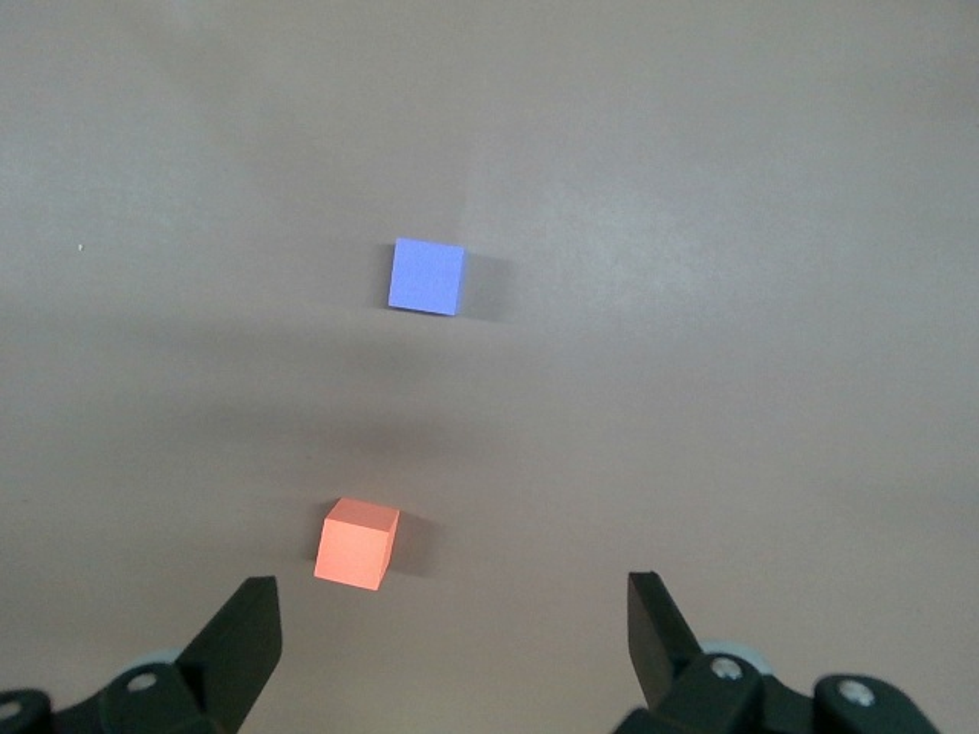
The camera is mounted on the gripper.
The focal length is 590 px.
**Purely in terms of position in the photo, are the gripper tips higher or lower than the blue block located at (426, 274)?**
In the photo, the gripper tips appear lower than the blue block located at (426, 274).

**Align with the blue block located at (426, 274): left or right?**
Looks like left.

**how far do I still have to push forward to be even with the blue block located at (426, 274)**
Looks like 36.9 centimeters.

